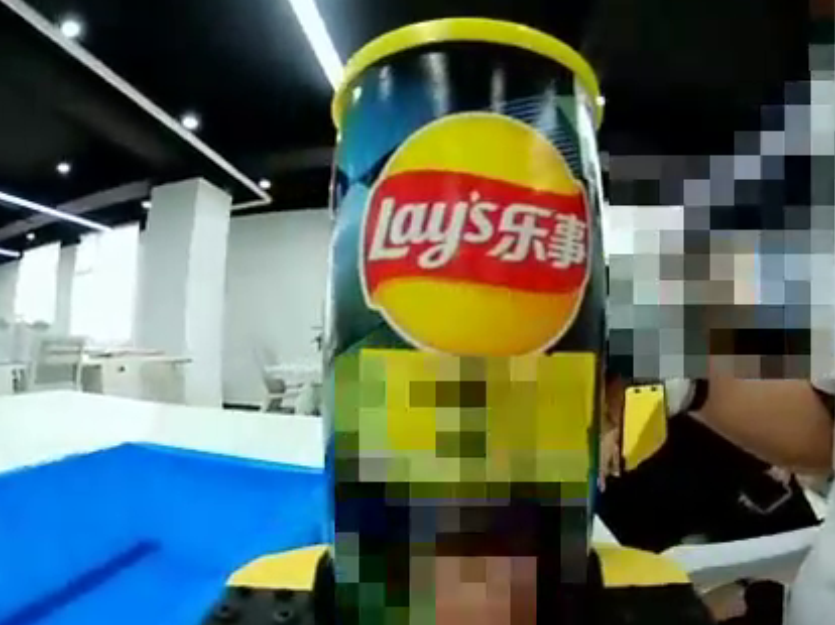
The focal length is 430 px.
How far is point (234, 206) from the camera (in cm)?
458.5
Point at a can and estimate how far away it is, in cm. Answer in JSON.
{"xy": [464, 325], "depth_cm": 6.7}
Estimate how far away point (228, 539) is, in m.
0.206
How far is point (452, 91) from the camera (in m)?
0.066
